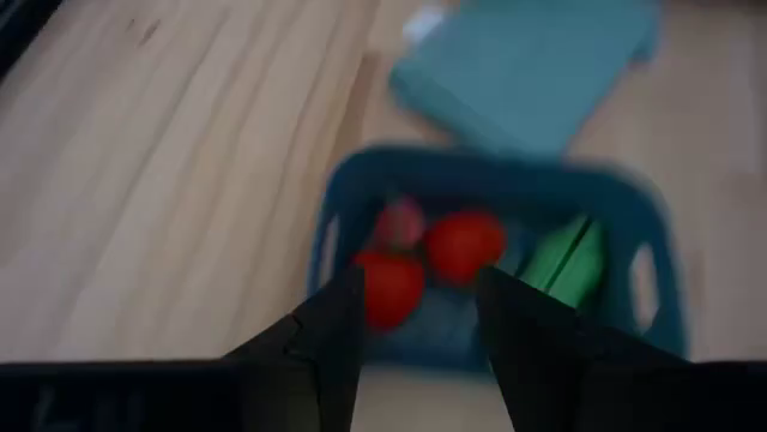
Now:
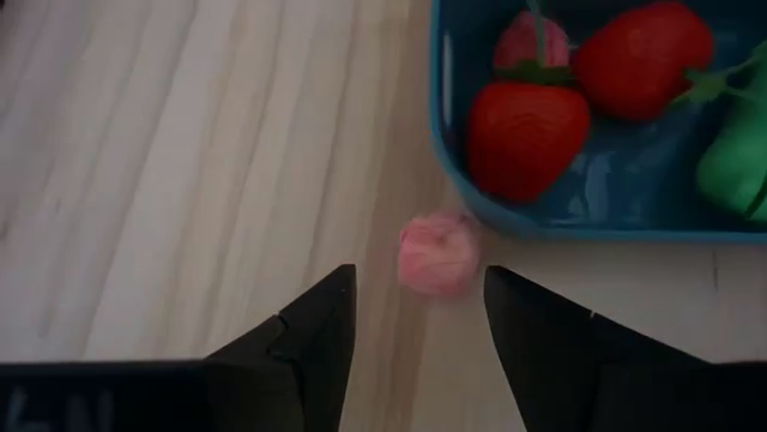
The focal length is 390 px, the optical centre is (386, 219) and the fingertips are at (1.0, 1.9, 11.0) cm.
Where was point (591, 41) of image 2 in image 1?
[434, 229]
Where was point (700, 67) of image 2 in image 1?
[494, 257]
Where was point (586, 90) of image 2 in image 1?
[430, 259]
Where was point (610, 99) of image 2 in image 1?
[440, 271]
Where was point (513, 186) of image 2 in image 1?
[375, 321]
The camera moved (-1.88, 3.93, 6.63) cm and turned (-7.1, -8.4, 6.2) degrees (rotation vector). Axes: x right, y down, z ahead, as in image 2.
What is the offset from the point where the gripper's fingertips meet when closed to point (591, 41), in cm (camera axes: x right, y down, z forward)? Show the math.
In image 1: (434, 229)
Lens distortion: small
Corrected for the turn = (434, 229) rotated by (7.1, 8.4, -6.2) degrees = (492, 172)
Disparity in y = 172 - 41 = 131 px
Pixels from centre = 172 - 219 = -47 px
Depth = (focal length · move down - pixels from centre · move ahead) / disparity = (390 · 3.93 - (-47) · 6.63) / 131 = (1532.7 - (-311.61)) / 131 = 1844.31 / 131 = 14.1 cm
Right of the camera ≈ 7.6 cm
Down from the camera ≈ -6.5 cm
From the fingertips = (right, down, depth) - fingertips = (7.6, -6.5, 14.1) - (1.0, 1.9, 11.0) = (6.6, -8.4, 3.1) cm
Is that point where the fingertips would close? no
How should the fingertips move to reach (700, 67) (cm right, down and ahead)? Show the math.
In image 1: (494, 257)
Lens distortion: small
Corrected for the turn = (494, 257) rotated by (7.1, 8.4, -6.2) degrees = (559, 194)
Disparity in x = 559 - 700 = -141 px
Pixels from centre = 559 - 386 = 173 px
Depth = (focal length · move right - pixels from centre · move ahead) / disparity = (390 · (-1.88) - 173 · 6.63) / (-141) = (-733.2 - 1146.99) / (-141) = -1880.19 / (-141) = 13.3 cm
Right of the camera ≈ 10.9 cm
Down from the camera ≈ -5.3 cm
From the fingertips = (right, down, depth) - fingertips = (10.9, -5.3, 13.3) - (1.0, 1.9, 11.0) = (9.9, -7.2, 2.3) cm
Is that point where the fingertips would close? no
